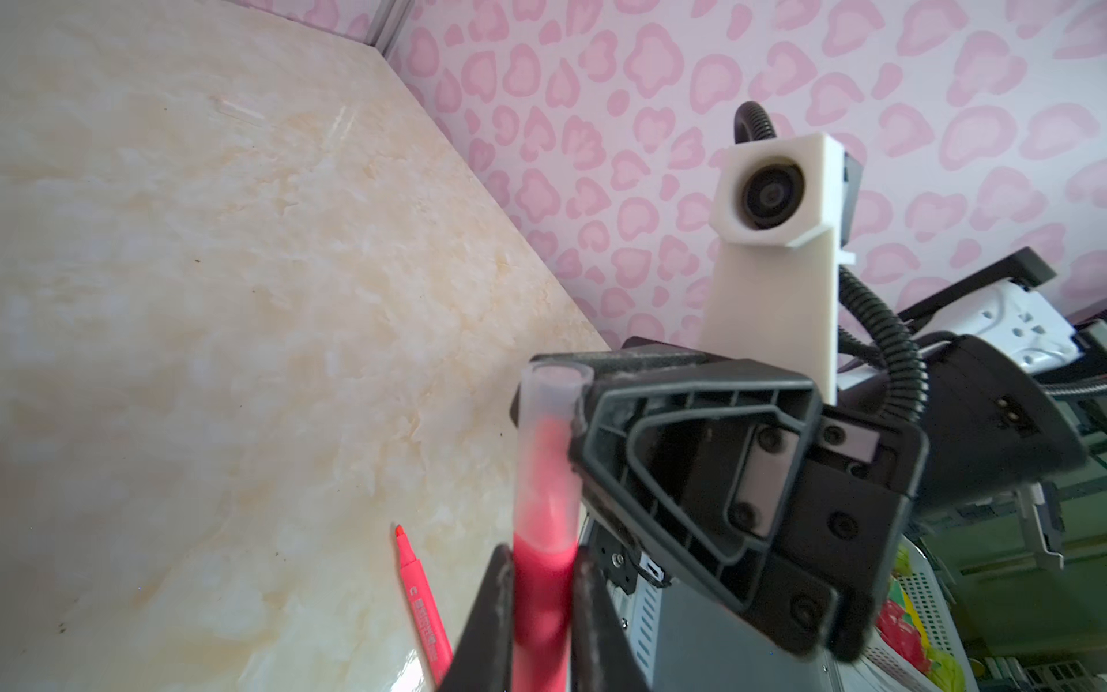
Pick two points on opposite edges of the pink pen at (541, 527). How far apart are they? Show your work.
Actual size ≈ 1.3 cm
Opposite edges: (514, 525), (577, 530)
Size in the image = √((577 − 514)² + (530 − 525)²) = 63 px
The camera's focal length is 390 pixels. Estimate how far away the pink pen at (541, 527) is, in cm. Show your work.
Distance = focal length × actual size / size in the image = 390 × 1.3 / 63 = 8.0 cm
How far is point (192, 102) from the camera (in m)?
0.357
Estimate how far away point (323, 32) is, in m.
0.575
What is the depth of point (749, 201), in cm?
13.5
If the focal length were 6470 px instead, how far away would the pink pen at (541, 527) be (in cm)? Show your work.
Distance = focal length × actual size / size in the image = 6470 × 1.3 / 63 = 133.5 cm
